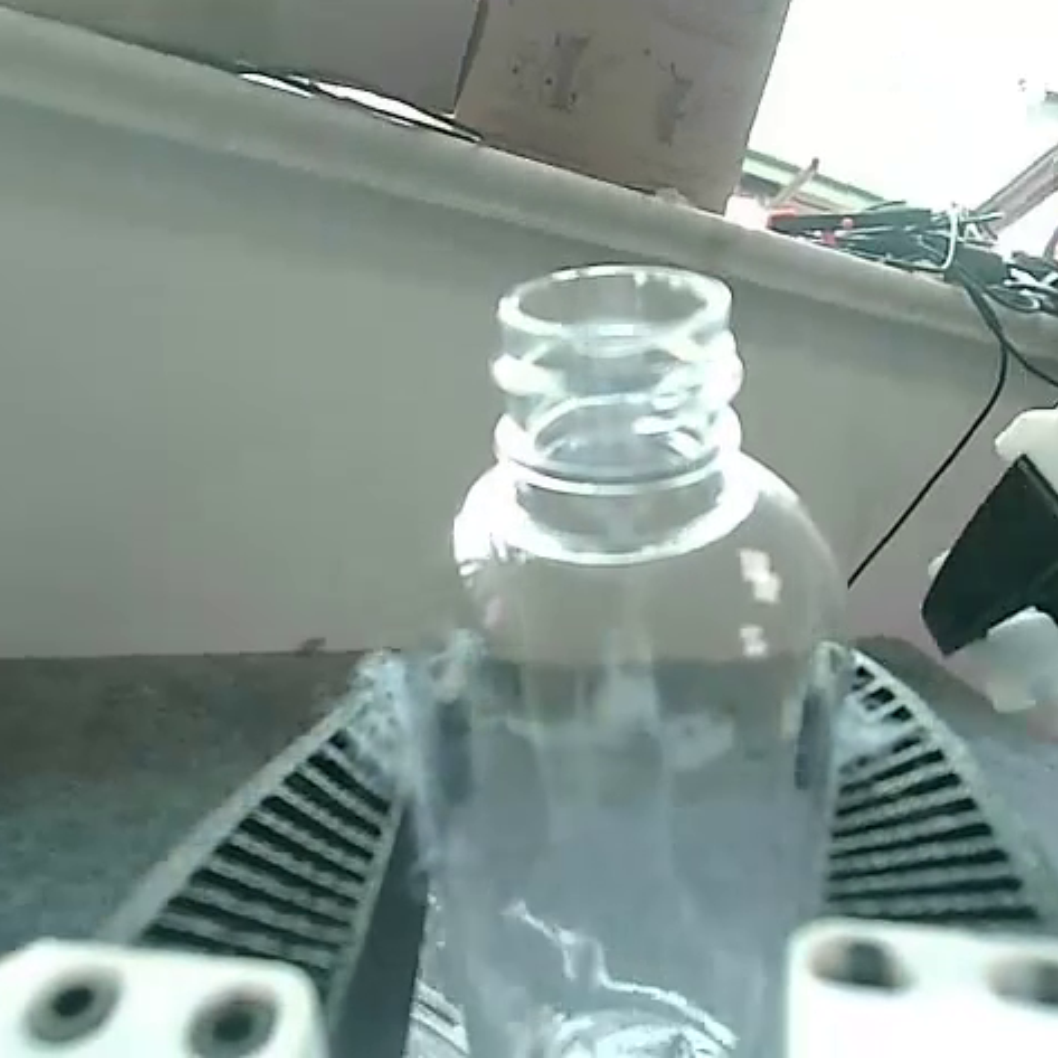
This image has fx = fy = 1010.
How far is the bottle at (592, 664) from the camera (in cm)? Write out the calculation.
Physical size ≈ 4.1 cm
Opposite edges: (447, 648), (840, 694)
Size in pixels = √((840 − 447)² + (694 − 648)²) = 396 px
Distance = focal length × physical size / size in pixels = 1010 × 4.1 / 396 = 10.5 cm
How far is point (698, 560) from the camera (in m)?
0.10
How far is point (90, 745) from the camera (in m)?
0.42
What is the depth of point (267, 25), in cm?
37.6
